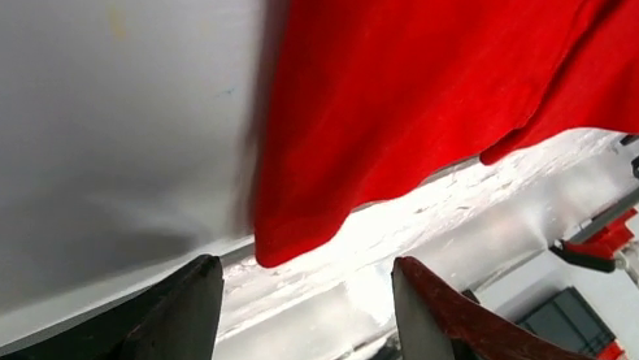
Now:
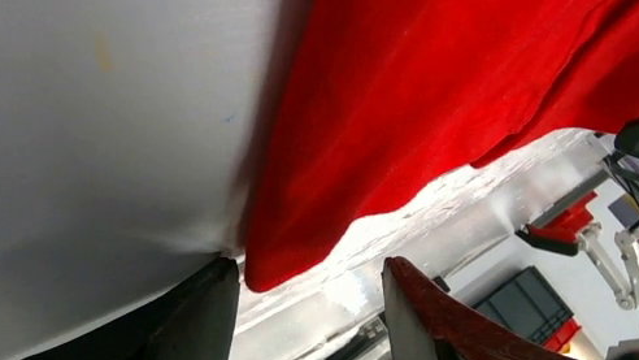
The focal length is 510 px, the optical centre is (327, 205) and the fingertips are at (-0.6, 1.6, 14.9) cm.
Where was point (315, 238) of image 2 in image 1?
[317, 217]
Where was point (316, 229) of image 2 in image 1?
[317, 207]
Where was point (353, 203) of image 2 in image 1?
[352, 183]
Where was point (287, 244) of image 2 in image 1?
[292, 220]
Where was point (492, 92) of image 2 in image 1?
[489, 82]
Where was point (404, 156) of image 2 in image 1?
[398, 137]
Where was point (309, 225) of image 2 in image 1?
[310, 202]
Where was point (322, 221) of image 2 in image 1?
[323, 200]
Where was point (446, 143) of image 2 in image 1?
[446, 131]
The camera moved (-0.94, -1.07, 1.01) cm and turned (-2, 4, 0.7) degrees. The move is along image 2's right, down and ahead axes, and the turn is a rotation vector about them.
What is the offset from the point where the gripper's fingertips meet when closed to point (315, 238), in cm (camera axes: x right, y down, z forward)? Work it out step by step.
In image 1: (317, 217)
Lens distortion: small
Corrected for the turn = (317, 217) rotated by (2, -4, -0.7) degrees = (281, 200)
Shift in y = 200 − 238 = -38 px
Pixels from centre = 200 − 205 = -5 px
Depth = (focal length × move down − pixels from centre × move ahead) / shift = (510 × (-1.07) − (-5) × 1.01) / (-38) = (-545.7 − (-5.05)) / (-38) = -540.65 / (-38) = 14.2 cm
Right of the camera = (x − centre x) × depth / focal length = (315 − 327) × 14.2 / 510 = -0.3 cm
Down from the camera = (y − centre y) × depth / focal length = (238 − 205) × 14.2 / 510 = 0.9 cm
Offset = (right, down, depth) − fingertips = (-0.3, 0.9, 14.2) − (-0.6, 1.6, 14.9) = (0.3, -0.7, -0.7) cm
Between the fingers? maybe
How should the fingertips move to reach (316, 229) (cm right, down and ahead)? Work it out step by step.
In image 1: (317, 207)
Lens distortion: small
Corrected for the turn = (317, 207) rotated by (2, -4, -0.7) degrees = (281, 190)
Shift in y = 190 − 229 = -39 px
Pixels from centre = 190 − 205 = -15 px
Depth = (focal length × move down − pixels from centre × move ahead) / shift = (510 × (-1.07) − (-15) × 1.01) / (-39) = (-545.7 − (-15.15)) / (-39) = -530.55 / (-39) = 13.6 cm
Right of the camera = (x − centre x) × depth / focal length = (316 − 327) × 13.6 / 510 = -0.3 cm
Down from the camera = (y − centre y) × depth / focal length = (229 − 205) × 13.6 / 510 = 0.6 cm
Offset = (right, down, depth) − fingertips = (-0.3, 0.6, 13.6) − (-0.6, 1.6, 14.9) = (0.3, -1.0, -1.3) cm
Between the fingers? maybe
